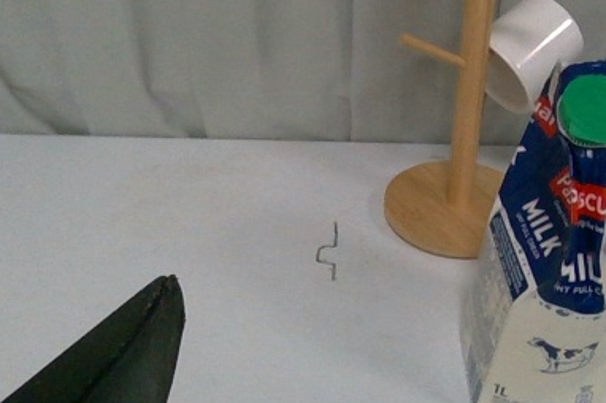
Input: For someone facing the lens head-on, which arm, left or right, would have to reach across their body to touch the green cap at (592, 108)?
Output: right
Input: To look directly at the green cap at (592, 108), should a person sharing the camera's viewpoint turn left or right?
Output: right
Input: Bucketing x into two bins where bin 0 is the right half, which does the milk carton at (536, 329) fall in, column 0 or column 1?
Output: column 0
